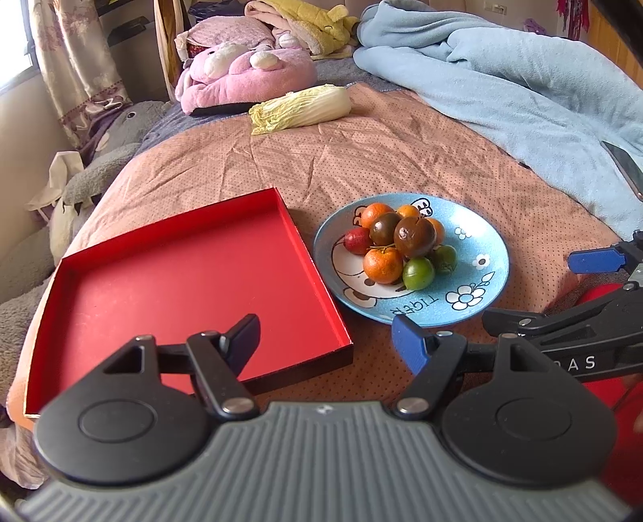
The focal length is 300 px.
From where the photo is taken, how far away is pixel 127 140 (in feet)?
3.365

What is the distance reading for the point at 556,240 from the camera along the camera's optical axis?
301 mm

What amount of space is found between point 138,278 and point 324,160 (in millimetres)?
328

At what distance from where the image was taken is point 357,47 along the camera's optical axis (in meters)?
1.175

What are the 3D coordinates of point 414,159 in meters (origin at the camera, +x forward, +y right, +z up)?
(0.457, 0.143, 0.144)

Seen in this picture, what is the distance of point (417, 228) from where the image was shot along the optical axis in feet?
0.862

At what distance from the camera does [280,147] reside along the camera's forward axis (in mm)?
516

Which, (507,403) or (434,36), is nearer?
(507,403)

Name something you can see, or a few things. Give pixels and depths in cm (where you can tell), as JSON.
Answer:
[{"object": "napa cabbage", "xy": [299, 107], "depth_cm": 54.5}, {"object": "blue blanket", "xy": [522, 88], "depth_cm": 43.8}, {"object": "phone", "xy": [625, 167]}, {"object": "empty red tray", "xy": [160, 280], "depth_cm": 30.9}, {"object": "pink plush toy", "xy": [244, 72], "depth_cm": 61.0}, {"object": "blue plate", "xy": [478, 237], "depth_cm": 31.1}]

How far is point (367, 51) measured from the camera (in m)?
0.832

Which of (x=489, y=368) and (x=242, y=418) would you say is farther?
(x=489, y=368)

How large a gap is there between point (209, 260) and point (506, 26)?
2947mm

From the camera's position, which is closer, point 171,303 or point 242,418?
point 242,418

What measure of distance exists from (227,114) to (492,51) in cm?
63.7

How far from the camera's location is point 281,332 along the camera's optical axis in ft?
0.845

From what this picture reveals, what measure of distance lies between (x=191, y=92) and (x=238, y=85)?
15.0cm

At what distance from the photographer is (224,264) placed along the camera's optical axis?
32.4 cm

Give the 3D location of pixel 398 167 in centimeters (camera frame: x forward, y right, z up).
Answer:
(43.7, 10.9, 12.3)
